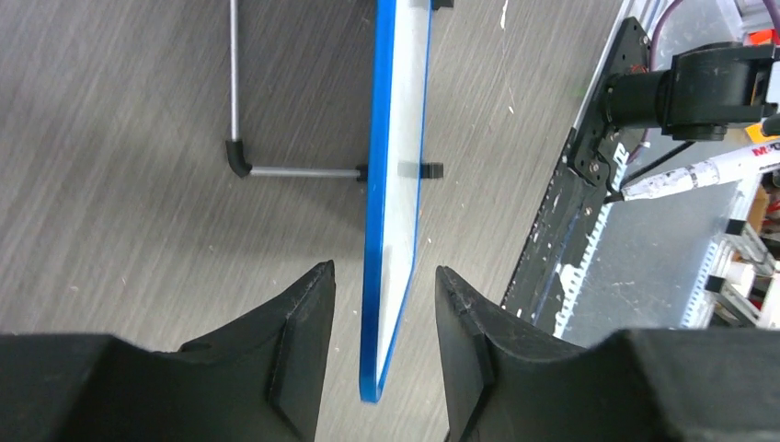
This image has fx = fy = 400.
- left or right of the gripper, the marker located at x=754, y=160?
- right
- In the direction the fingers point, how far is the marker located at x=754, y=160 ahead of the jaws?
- 1.6 centimetres
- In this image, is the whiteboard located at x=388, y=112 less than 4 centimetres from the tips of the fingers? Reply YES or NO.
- NO
